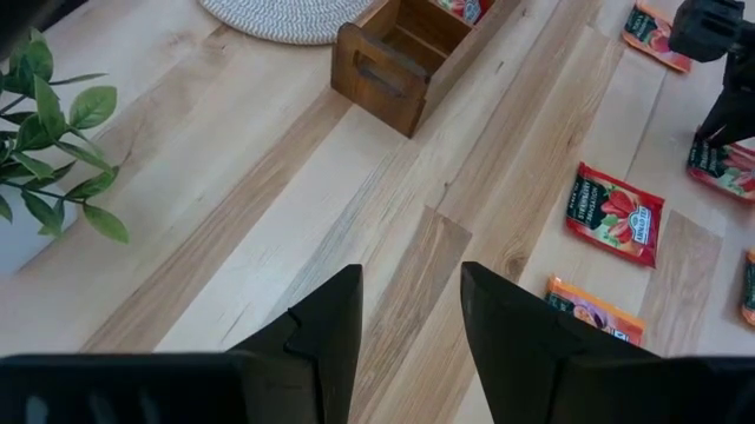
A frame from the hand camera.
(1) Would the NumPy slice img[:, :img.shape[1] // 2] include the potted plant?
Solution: yes
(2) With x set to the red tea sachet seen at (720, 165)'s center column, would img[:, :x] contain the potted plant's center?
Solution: yes
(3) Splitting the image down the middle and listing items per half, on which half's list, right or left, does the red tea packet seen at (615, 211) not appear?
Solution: left
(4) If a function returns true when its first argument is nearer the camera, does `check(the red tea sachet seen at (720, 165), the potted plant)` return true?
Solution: no
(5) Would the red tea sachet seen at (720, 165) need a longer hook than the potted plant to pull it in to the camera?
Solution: yes
